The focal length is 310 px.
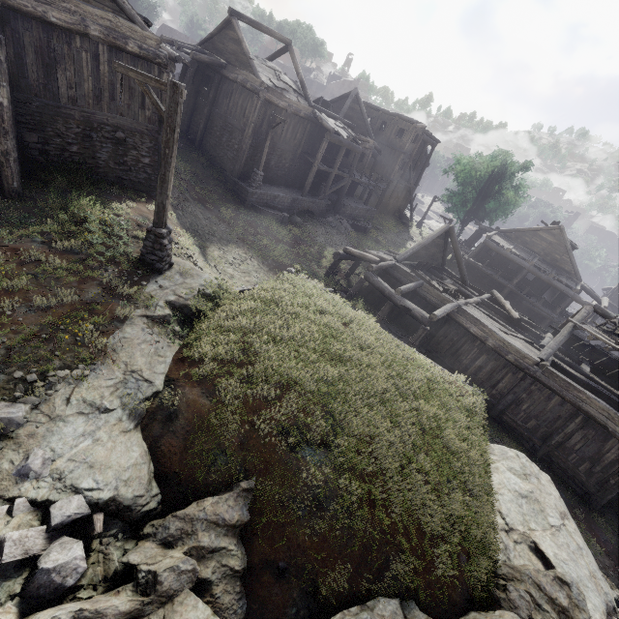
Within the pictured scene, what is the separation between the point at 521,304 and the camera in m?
30.9

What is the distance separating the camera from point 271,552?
530 cm

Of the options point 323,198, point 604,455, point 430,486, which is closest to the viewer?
point 430,486

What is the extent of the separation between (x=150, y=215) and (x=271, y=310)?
7.17 meters

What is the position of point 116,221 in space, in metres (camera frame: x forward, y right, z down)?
(10.16, -6.33, -2.90)

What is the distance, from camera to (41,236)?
8.41 meters

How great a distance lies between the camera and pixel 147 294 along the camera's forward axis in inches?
330

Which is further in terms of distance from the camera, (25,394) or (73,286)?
(73,286)

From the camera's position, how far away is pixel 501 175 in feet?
122

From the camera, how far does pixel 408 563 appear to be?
5.68m

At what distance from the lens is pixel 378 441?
6.79 metres

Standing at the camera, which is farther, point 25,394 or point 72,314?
point 72,314

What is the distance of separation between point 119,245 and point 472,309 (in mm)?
17640

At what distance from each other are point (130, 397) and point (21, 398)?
1563 mm

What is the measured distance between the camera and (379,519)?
19.3 feet

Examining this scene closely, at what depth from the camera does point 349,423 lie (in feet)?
22.6

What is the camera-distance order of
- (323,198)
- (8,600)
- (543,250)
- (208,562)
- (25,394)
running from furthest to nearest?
(543,250), (323,198), (25,394), (208,562), (8,600)

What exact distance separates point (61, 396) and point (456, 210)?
4571 cm

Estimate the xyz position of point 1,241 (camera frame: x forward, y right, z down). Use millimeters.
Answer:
(7711, -7675, -1699)

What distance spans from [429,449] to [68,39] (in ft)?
52.1

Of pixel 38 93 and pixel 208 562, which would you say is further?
pixel 38 93

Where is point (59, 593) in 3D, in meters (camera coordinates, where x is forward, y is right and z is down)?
(3.82, -3.08, 3.50)

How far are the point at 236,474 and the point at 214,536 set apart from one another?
0.97 m
